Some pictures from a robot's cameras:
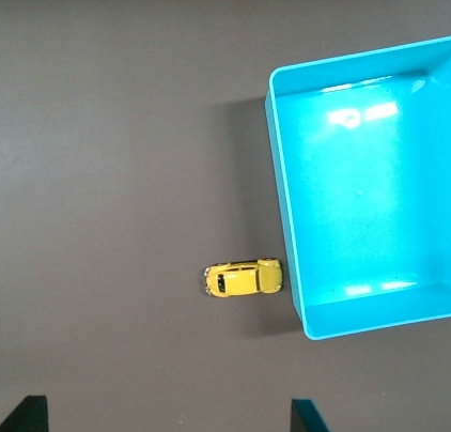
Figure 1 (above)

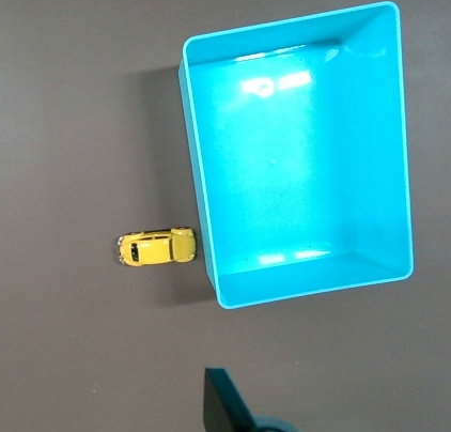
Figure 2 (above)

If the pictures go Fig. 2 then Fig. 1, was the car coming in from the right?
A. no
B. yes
A

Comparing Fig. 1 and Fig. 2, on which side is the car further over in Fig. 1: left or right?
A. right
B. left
A

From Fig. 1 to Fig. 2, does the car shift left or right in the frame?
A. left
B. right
A

